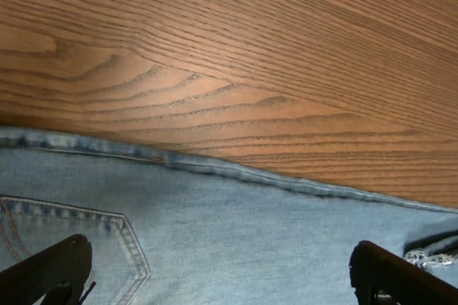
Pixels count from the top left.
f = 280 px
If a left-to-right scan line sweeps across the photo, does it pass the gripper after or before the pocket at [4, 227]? after
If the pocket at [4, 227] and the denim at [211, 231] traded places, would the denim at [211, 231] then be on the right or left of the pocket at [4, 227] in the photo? left
